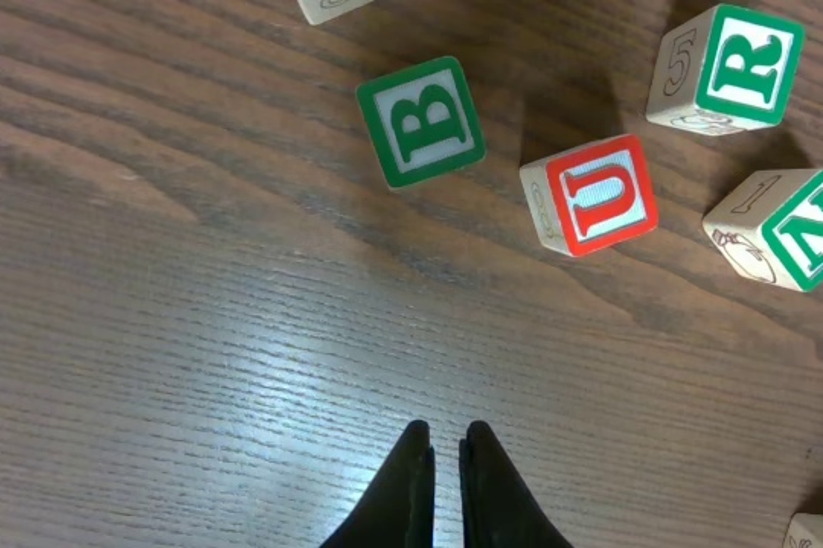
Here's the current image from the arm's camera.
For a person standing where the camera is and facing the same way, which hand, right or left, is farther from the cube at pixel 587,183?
Left
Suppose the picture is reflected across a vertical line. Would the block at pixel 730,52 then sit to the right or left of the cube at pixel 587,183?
Left
